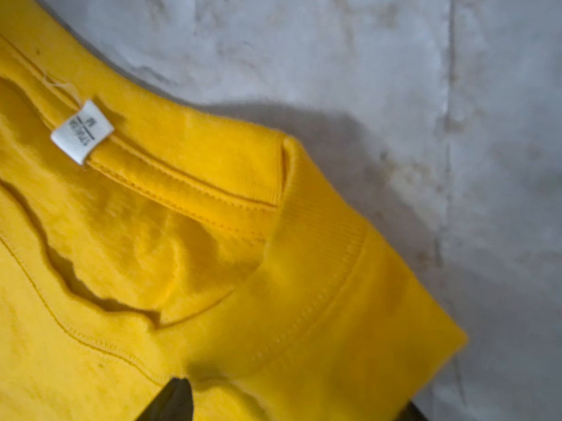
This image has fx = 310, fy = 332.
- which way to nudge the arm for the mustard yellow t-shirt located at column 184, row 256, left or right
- Left
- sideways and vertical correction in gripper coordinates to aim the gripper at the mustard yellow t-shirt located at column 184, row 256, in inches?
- 1.2 inches to the left and 1.4 inches up
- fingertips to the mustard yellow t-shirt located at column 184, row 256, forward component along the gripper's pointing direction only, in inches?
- ~0.6 inches
